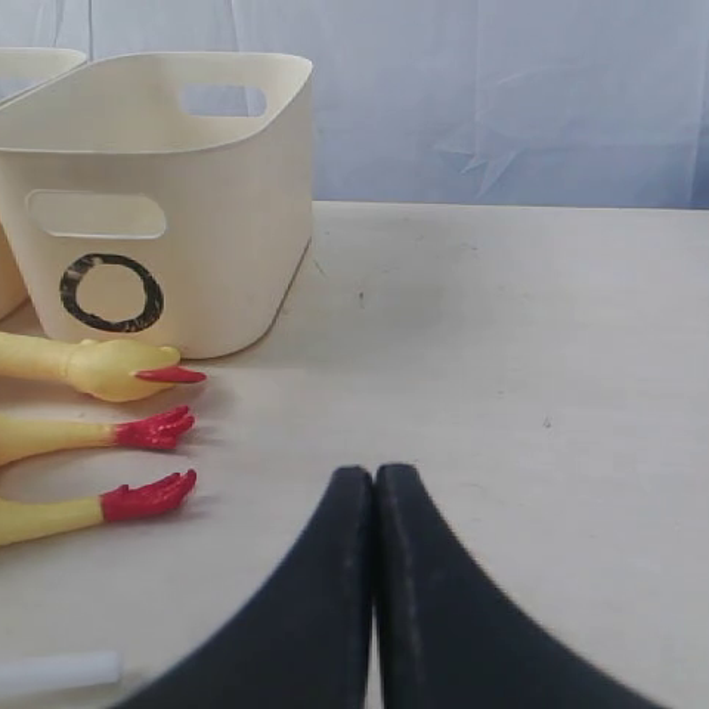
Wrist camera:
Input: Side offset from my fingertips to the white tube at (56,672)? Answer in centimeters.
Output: Best guess: 12.2 cm to the left.
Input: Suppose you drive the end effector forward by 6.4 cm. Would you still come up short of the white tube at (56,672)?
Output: Yes
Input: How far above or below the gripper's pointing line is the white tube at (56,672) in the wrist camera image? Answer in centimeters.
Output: 15.5 cm down in the tool frame.
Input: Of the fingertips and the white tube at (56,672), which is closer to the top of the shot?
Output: The fingertips are closer to the top edge than the white tube at (56,672).
